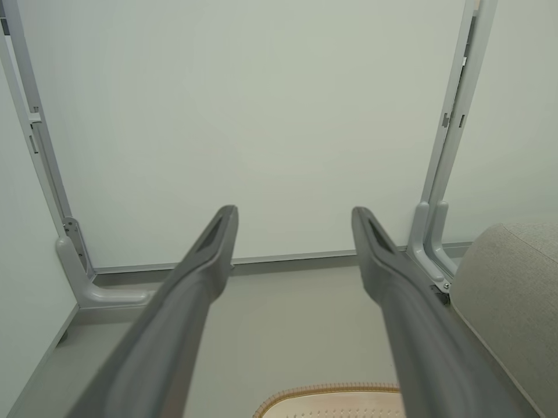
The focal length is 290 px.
Prompt: Does the gap between the lens and the surface at (x=34, y=42) exceed 0.2 m?
[1] Yes [2] No
Response: 1

Prompt: How far from the camera would you say the surface at (x=229, y=100) is?
[1] 0.643 m [2] 0.953 m
Response: 1

Prompt: the depth at the surface at (x=274, y=74)?
[1] 0.632 m [2] 0.344 m
Response: 1

Prompt: Please tell me the depth of the surface at (x=263, y=158) as seen from the camera.
[1] 0.327 m [2] 1.562 m [3] 0.715 m [4] 0.150 m
Response: 3

Prompt: In this picture, how far from the camera is the surface at (x=61, y=95)?
[1] 5.027 m [2] 1.200 m [3] 2.457 m [4] 0.587 m
Response: 4

Prompt: Is the surface at (x=494, y=310) farther from the camera than the surface at (x=222, y=57)?
[1] No [2] Yes
Response: 1

